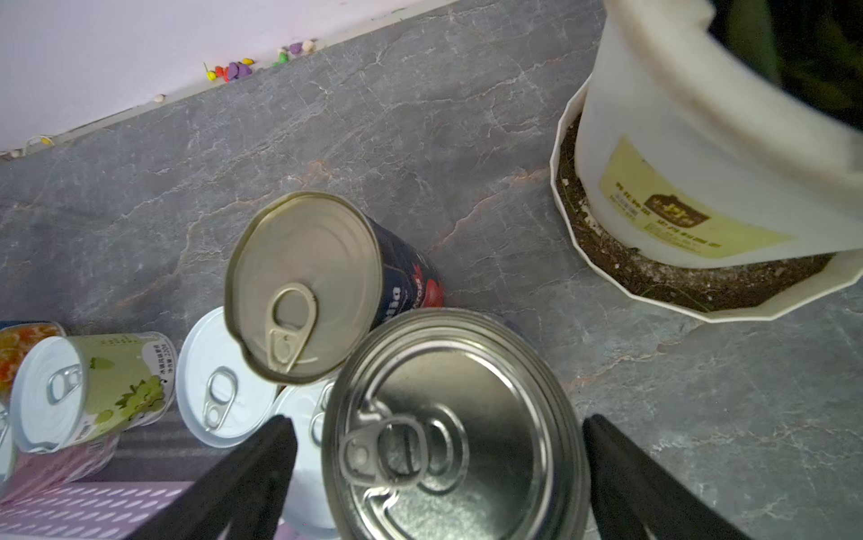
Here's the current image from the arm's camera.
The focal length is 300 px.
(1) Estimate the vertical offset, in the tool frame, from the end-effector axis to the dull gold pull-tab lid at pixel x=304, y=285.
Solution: Up: 2.5 cm
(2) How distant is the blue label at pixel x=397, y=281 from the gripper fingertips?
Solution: 5.7 cm
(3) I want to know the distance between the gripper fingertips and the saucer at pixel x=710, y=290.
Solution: 17.7 cm
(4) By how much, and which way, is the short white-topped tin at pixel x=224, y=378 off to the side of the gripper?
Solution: Left: 12.5 cm
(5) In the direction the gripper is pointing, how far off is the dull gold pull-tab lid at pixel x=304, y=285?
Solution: 4.3 cm
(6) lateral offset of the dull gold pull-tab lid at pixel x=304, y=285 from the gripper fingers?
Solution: Left: 5.4 cm
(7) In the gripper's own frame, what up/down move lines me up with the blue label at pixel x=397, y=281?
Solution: Up: 2.4 cm
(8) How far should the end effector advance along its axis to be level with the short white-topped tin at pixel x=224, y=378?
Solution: 6.8 cm
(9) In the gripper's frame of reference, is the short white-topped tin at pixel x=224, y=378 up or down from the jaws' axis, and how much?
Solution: Down: 4.9 cm
